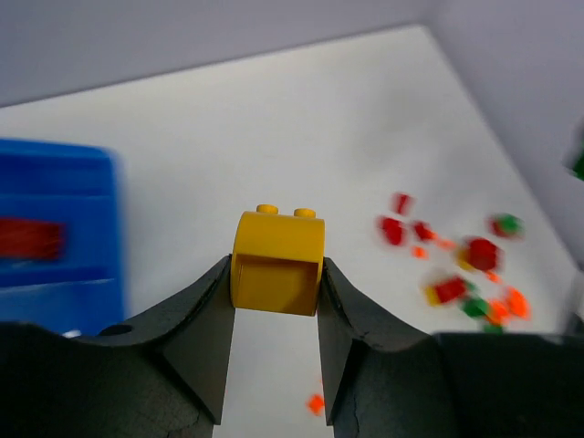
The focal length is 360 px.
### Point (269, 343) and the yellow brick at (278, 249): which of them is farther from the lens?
Point (269, 343).

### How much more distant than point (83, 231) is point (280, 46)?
Approximately 21.7 cm.

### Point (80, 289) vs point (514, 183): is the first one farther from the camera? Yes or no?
No.

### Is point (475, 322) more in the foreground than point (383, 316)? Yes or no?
No.

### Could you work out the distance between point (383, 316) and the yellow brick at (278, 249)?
Approximately 4.8 cm.

